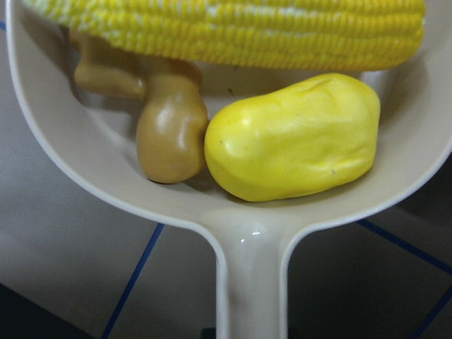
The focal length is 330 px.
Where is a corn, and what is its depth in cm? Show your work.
Position in the image: (306, 34)
Edge pixels: (94, 35), (422, 35)
Apparent size = 422 - 94 = 328 px
Physical size ≈ 15.1 cm
Distance from the camera = focal length · physical size / apparent size = 330 · 15.1 / 328 = 15.2 cm
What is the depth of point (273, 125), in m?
0.15
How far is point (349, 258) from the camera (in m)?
0.45
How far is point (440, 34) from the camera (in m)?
0.17
